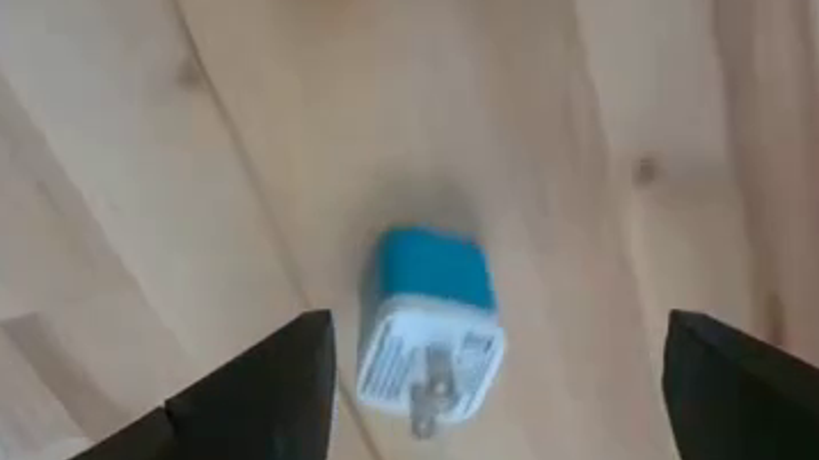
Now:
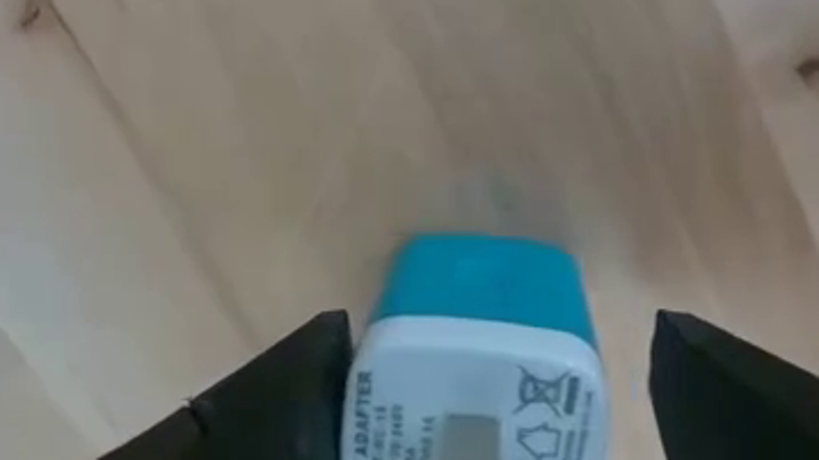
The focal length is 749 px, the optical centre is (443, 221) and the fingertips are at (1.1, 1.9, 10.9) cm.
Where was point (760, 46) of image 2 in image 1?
[621, 153]
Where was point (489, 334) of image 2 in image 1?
[450, 308]
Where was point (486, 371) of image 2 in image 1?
[447, 328]
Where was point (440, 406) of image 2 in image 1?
[422, 342]
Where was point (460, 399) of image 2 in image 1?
[433, 340]
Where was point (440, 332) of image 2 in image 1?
[425, 304]
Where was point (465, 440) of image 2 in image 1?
[432, 361]
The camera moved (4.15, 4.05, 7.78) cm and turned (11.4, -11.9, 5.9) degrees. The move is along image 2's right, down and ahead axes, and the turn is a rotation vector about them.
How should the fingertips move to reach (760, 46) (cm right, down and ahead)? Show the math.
Match in image 1: (621, 153)
Lens distortion: small
Corrected for the turn = (621, 153) rotated by (-11.4, 11.9, -5.9) degrees = (796, 276)
Parallax in y = 276 - 46 = 230 px
Pixels from centre = 276 - 221 = 55 px
Depth = (focal length * move down - pixels from centre * move ahead) / parallax = (749 * 4.05 - 55 * 7.78) / 230 = (3033.45 - 427.9) / 230 = 2605.55 / 230 = 11.3 cm
Right of the camera = (x - centre x) * depth / focal length = (760 - 443) * 11.3 / 749 = 4.8 cm
Down from the camera = (y - centre y) * depth / focal length = (46 - 221) * 11.3 / 749 = -2.6 cm
From the fingertips = (right, down, depth) - fingertips = (4.8, -2.6, 11.3) - (1.1, 1.9, 10.9) = (3.7, -4.5, 0.4) cm
Between the fingers? no
